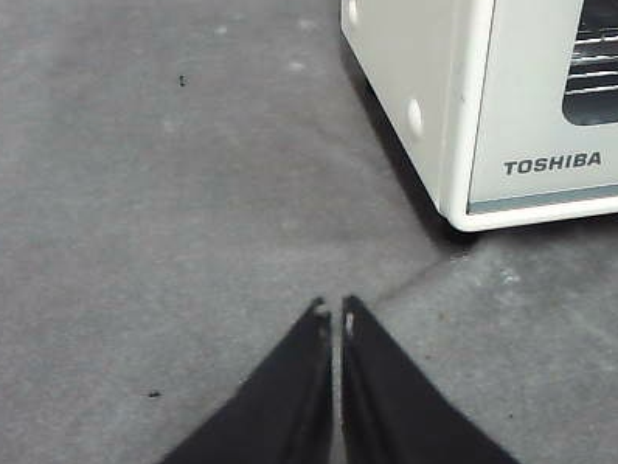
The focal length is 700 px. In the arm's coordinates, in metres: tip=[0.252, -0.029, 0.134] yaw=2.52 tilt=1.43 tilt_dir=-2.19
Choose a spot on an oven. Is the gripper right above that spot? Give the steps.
Oven: at (575, 10)
Where the gripper would land: below the picture
Gap right in the picture ≈ 0.082 m
Gap up in the picture ≈ 0.133 m
Picture right, in the arm's axes = (cos(yaw), sin(yaw)) = (cos(2.52), sin(2.52)) = (-0.813, 0.582)
Picture up, in the arm's axes = (-sin(yaw), cos(yaw)) = (-0.582, -0.813)
Move = gap right × picture right + gap up × picture up = 0.082 × (-0.813, 0.582) + 0.133 × (-0.582, -0.813) = (-0.144, -0.060) m
Goal = tip + move = (0.252, -0.029) + (-0.144, -0.060) = (0.108, -0.089) m
Length of the move = √((-0.144)² + (-0.060)²) = 0.156 m
Lined up (within 0.02 m)? 0.156 ≥ 0.02, so no
